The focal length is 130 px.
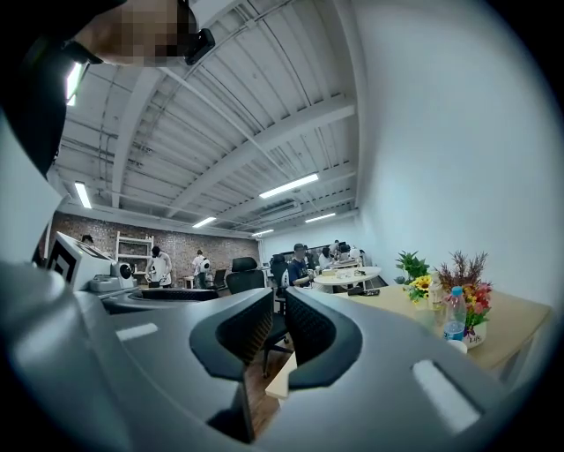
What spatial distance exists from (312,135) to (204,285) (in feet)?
16.941

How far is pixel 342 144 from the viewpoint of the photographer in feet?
8.414

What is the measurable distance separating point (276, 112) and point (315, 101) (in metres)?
0.639

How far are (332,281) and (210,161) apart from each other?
3.044m

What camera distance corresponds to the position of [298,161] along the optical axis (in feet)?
9.782

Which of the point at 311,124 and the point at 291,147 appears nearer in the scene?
the point at 311,124

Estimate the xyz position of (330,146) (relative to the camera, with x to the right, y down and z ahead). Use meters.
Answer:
(1.064, -1.697, 2.600)

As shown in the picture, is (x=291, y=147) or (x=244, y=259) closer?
(x=244, y=259)

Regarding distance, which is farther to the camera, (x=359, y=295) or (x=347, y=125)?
(x=347, y=125)

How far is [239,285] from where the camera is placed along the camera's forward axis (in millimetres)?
1474

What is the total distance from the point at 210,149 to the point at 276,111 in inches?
52.95

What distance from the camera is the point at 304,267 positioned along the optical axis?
7.604 feet

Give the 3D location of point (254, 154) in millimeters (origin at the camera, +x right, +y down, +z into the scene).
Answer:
(-473, -1167, 2109)

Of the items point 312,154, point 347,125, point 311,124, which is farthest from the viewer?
point 312,154

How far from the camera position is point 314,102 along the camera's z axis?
1604 mm

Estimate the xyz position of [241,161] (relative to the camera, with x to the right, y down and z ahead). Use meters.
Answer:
(-0.713, -1.105, 2.195)

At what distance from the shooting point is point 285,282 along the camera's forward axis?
236.5 cm

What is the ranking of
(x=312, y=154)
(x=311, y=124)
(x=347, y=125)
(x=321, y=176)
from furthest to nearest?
(x=321, y=176) > (x=312, y=154) > (x=347, y=125) > (x=311, y=124)

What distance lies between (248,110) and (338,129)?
1.712 meters

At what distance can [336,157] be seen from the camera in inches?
118.03

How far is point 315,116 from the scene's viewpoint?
1.556 metres

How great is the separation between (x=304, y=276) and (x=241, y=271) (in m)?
1.136

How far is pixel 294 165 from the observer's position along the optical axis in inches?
123.69
